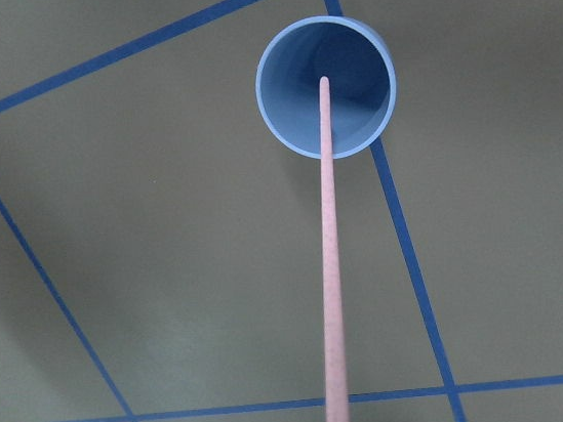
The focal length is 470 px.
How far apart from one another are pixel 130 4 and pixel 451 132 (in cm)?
27.2

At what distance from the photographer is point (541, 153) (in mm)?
343

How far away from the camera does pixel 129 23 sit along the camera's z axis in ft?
1.272

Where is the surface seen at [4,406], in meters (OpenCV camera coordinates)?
(-0.391, 0.276, 0.684)

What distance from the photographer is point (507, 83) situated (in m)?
0.330

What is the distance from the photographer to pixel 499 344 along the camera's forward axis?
1.387ft

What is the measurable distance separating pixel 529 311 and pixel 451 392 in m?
0.119

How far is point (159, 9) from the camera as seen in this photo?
0.376 m

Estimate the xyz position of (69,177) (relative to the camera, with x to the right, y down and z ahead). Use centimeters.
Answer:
(-20.9, -3.3, 47.3)

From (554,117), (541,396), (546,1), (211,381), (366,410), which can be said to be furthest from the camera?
(211,381)

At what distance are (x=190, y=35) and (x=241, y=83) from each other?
5.5 cm

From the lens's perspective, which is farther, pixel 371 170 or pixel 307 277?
pixel 307 277

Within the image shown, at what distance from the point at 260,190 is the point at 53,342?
360 mm

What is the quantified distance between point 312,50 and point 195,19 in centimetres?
10.0

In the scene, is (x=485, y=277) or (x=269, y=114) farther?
(x=485, y=277)

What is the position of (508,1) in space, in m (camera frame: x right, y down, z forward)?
(0.151, -0.140, 0.308)

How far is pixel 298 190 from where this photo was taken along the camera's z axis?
41.1 centimetres

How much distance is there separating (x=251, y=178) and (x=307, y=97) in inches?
4.28

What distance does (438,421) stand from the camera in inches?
18.94

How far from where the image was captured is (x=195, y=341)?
52.5cm

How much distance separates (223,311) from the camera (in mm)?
496

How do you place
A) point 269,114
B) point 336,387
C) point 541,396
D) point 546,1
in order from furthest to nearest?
point 541,396, point 546,1, point 269,114, point 336,387
